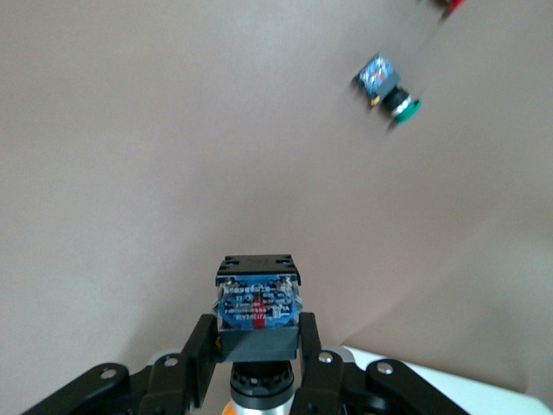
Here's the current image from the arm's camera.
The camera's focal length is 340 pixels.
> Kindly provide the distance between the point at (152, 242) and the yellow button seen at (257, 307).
0.34m
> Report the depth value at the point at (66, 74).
0.37m
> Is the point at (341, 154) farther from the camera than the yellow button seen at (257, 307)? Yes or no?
yes
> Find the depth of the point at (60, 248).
0.43m
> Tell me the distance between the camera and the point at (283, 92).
0.40m
